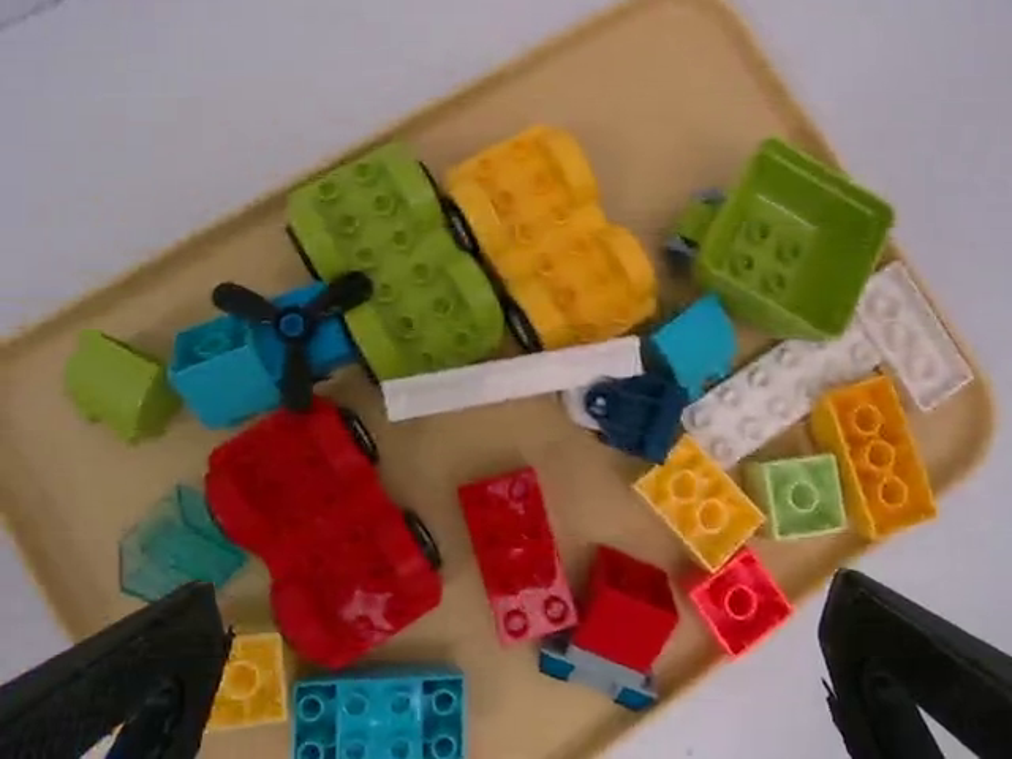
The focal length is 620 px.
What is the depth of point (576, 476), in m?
0.266
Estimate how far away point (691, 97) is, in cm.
29.4
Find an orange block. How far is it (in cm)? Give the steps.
Position in the image: (859, 419)
Opposite edges: (845, 388), (897, 529)
Apparent size = sqrt((897 - 845)^2 + (529 - 388)^2) = 150 px
True size: about 6.3 cm
Distance from the camera = focal length * true size / apparent size = 620 * 6.3 / 150 = 26.0 cm
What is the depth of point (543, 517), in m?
0.243
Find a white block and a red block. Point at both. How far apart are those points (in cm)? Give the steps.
White block: at (528, 375), depth: about 22.8 cm
Red block: at (528, 593), depth: about 23.9 cm
Difference in the image plane: about 8.4 cm
Depth difference = 23.9 - 22.8 = 1.1 cm
Straight-line distance = sqrt(difference in the image plane^2 + depth difference^2) = sqrt(8.4^2 + 1.1^2) = 8.5 cm
